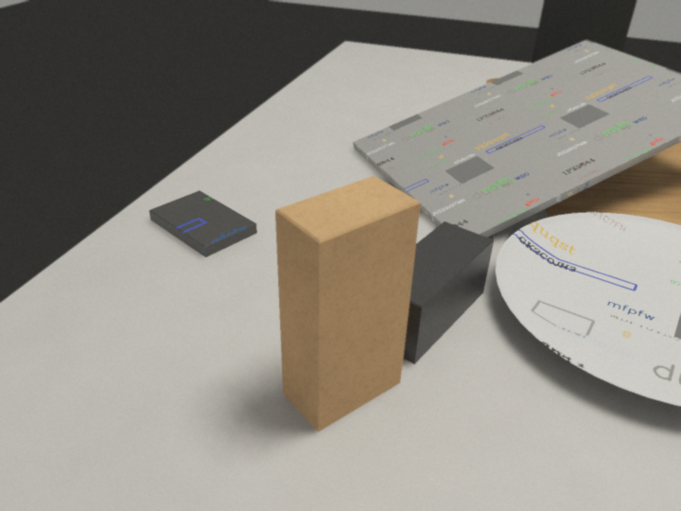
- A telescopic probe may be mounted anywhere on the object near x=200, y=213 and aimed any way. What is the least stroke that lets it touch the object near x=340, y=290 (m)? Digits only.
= 0.13
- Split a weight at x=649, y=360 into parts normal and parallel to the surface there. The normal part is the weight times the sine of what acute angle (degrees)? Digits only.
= 90
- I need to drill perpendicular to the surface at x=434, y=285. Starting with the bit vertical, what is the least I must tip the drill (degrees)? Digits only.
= 1
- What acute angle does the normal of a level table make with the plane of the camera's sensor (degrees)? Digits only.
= 34
